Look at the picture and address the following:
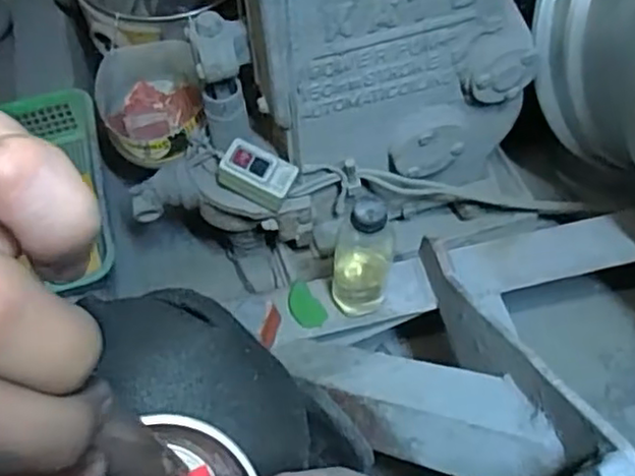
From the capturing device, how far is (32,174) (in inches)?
5.15

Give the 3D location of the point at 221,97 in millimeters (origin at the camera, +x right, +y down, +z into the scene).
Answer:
(-105, -154, 709)

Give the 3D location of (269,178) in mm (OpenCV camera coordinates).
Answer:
(-54, -66, 727)

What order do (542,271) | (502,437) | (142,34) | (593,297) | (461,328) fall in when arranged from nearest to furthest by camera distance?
(502,437), (461,328), (542,271), (142,34), (593,297)

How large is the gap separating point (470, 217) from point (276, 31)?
1.382ft

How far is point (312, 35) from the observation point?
0.602m

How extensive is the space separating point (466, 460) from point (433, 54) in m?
0.388

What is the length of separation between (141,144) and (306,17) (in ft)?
1.074

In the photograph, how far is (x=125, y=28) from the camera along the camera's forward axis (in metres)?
0.860

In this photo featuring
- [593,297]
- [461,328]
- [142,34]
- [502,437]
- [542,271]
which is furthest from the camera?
[593,297]

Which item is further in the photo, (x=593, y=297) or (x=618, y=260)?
(x=593, y=297)

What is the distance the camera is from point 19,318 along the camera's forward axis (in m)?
0.124

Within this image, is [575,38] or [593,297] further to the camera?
[593,297]

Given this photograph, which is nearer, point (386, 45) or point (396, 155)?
point (386, 45)

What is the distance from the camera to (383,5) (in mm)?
601

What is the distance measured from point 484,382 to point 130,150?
512 millimetres

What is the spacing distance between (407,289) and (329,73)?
24.4 cm

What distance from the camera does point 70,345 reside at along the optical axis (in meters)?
0.134

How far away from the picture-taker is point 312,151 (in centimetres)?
73.6

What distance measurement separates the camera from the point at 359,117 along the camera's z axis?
2.346ft

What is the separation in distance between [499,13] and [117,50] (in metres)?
0.494

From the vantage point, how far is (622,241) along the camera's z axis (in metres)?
0.743

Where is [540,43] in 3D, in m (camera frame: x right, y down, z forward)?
(0.242, -0.212, 0.717)
